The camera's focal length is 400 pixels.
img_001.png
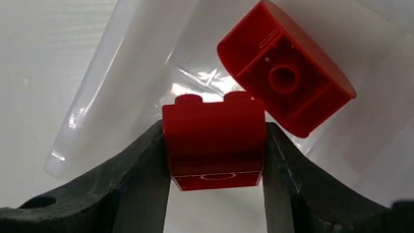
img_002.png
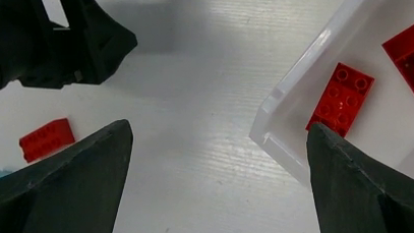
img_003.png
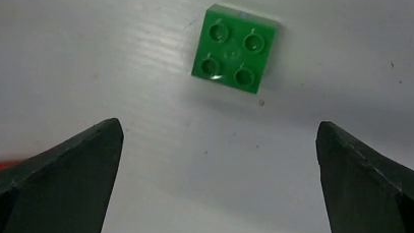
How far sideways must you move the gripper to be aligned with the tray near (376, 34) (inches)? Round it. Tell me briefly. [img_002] I'd say 5 in to the right.
